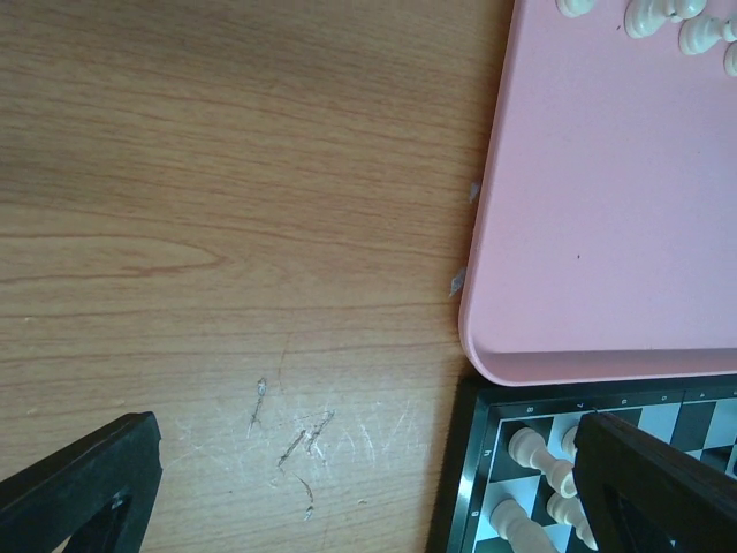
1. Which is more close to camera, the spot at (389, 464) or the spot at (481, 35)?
spot at (481, 35)
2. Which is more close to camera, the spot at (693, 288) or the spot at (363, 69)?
spot at (363, 69)
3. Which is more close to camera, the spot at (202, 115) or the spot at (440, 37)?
spot at (202, 115)
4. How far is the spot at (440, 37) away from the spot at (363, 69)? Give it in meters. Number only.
0.034
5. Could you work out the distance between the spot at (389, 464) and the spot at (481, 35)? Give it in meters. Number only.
0.186
